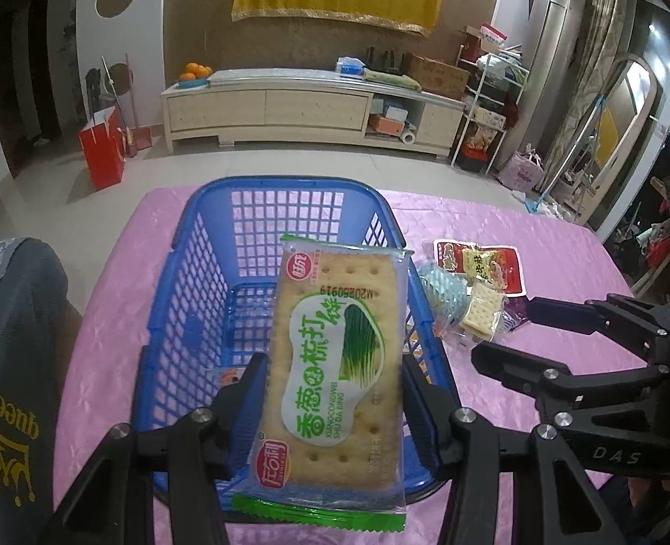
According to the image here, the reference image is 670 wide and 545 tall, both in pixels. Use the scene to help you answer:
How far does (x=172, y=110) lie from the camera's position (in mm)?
1143

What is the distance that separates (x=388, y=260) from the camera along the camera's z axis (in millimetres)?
123

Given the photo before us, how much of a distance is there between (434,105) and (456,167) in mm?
436

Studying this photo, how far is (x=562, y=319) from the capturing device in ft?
0.46

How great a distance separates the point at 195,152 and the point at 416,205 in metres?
1.35

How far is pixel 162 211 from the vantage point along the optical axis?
1.265 ft

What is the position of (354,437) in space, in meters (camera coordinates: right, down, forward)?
(0.006, 0.054, 0.083)

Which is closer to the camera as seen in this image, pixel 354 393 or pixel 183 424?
pixel 183 424

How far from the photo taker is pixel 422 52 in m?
1.34

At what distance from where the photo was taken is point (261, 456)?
78mm

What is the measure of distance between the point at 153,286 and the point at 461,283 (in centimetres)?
37.2

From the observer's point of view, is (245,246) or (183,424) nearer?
(183,424)

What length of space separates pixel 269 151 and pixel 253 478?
1528mm

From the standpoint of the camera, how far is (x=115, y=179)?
3.599 ft

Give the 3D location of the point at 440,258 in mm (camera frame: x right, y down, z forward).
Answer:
(143, -20, 374)

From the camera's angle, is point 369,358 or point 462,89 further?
point 462,89

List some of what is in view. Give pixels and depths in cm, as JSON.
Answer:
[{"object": "cracker packet", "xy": [338, 367], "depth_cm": 9.6}]

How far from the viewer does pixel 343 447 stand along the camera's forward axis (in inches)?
3.21
